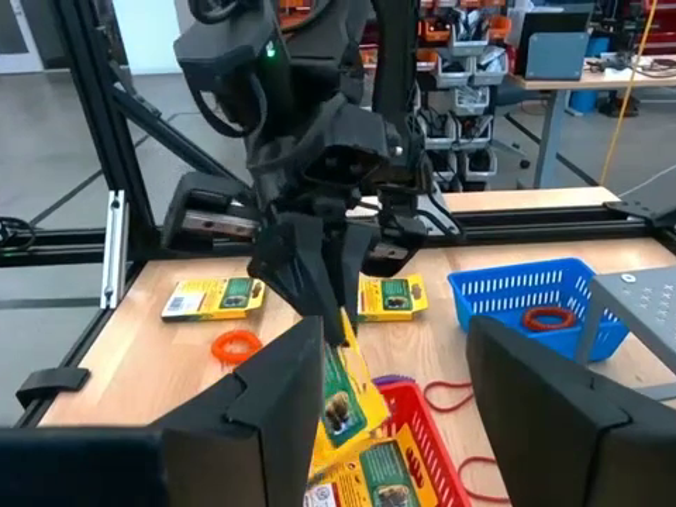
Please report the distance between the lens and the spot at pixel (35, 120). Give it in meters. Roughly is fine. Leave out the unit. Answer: 4.31
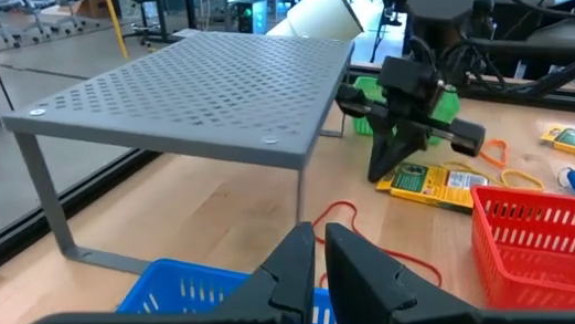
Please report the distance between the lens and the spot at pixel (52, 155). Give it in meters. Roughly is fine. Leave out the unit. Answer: 2.09
